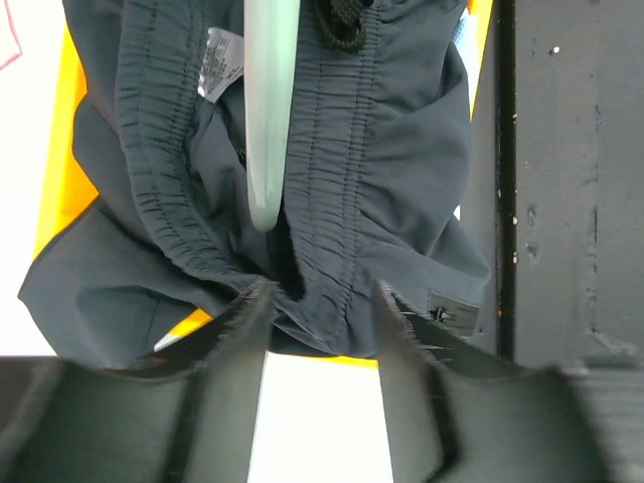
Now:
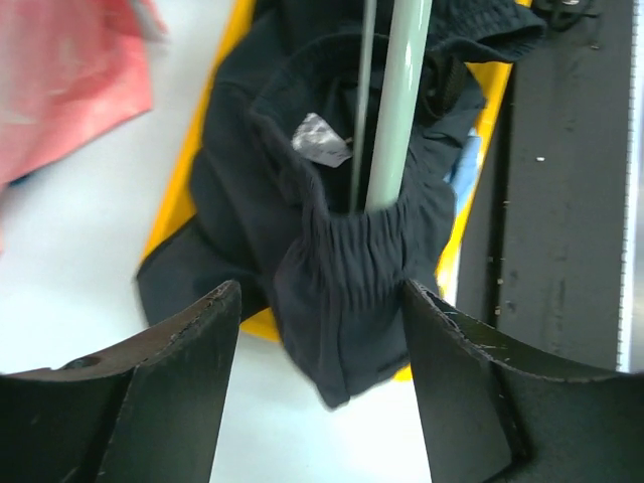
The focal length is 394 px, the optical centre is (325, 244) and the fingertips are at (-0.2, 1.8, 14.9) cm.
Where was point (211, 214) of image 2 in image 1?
[116, 190]
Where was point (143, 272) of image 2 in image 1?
[25, 284]
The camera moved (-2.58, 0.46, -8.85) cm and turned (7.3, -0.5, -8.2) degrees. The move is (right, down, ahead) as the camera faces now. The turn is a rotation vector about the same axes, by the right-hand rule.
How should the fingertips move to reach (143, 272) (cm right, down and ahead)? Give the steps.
Same point in image 1: (25, 284)
Lens distortion: small
Corrected for the turn = (25, 284) rotated by (-7.3, 0.5, 8.2) degrees = (20, 291)
Disparity in x = 20 - 143 = -123 px
Pixels from centre = 20 - 325 = -305 px
Depth = (focal length * move right - pixels from centre * move ahead) / disparity = (394 * (-2.58) - (-305) * (-8.85)) / (-123) = (-1016.52 - 2699.25) / (-123) = -3715.77 / (-123) = 30.2 cm
Right of the camera = (x - centre x) * depth / focal length = (143 - 325) * 30.2 / 394 = -14.0 cm
Down from the camera = (y - centre y) * depth / focal length = (272 - 244) * 30.2 / 394 = 2.1 cm
Offset = (right, down, depth) - fingertips = (-14.0, 2.1, 30.2) - (-0.2, 1.8, 14.9) = (-13.8, 0.3, 15.3) cm
Between the fingers? no
